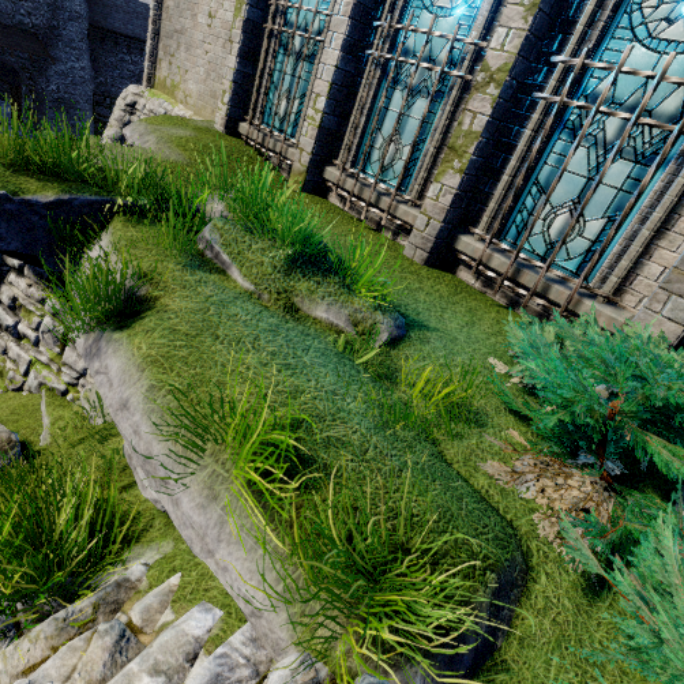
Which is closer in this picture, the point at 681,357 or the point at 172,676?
the point at 172,676

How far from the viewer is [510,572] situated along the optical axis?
113 inches

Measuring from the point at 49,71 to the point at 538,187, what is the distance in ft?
123

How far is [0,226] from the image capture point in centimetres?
425

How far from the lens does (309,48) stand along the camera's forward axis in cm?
789

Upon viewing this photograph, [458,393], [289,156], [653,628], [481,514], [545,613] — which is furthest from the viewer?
[289,156]

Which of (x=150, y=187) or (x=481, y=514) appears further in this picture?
(x=150, y=187)

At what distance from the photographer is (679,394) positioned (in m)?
3.12

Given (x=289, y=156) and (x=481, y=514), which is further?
(x=289, y=156)

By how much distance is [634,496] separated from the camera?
323 centimetres

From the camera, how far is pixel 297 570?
258cm

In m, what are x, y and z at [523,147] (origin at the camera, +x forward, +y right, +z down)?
(5.66, 2.33, -2.54)

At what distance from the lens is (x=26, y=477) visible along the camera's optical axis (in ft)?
13.9

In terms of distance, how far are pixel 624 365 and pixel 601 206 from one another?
2.76m

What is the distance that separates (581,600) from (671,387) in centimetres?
146

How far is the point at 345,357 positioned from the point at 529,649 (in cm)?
242

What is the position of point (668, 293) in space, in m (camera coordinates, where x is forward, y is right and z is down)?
(4.77, 3.34, -0.53)

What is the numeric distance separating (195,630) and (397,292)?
406 cm

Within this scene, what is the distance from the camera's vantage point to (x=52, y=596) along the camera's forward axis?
2.99 m

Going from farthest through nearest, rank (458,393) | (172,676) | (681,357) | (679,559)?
1. (681,357)
2. (458,393)
3. (172,676)
4. (679,559)

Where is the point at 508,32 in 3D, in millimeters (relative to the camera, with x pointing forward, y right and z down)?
(5184, 2014, -3790)

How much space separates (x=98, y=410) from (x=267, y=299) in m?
2.39

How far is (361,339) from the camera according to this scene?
4356 mm
